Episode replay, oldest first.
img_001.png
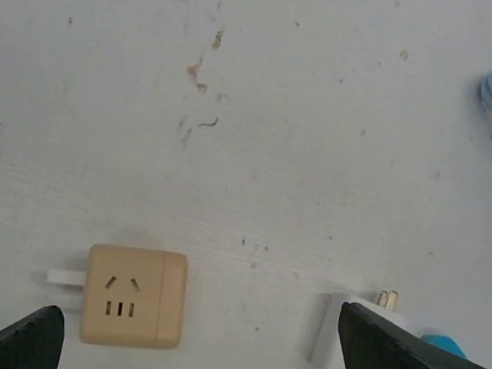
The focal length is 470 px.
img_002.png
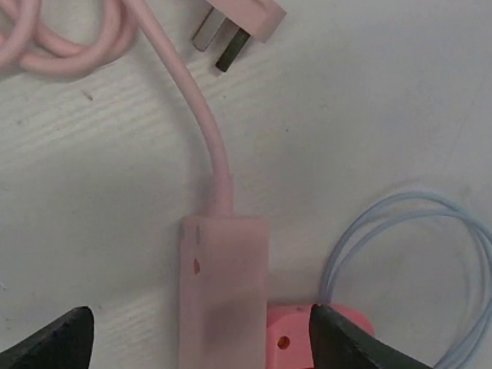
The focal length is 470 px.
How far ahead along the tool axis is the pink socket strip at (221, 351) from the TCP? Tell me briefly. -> Approximately 0.7 centimetres.
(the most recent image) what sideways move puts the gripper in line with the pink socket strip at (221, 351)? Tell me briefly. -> Should be 0.5 centimetres right.
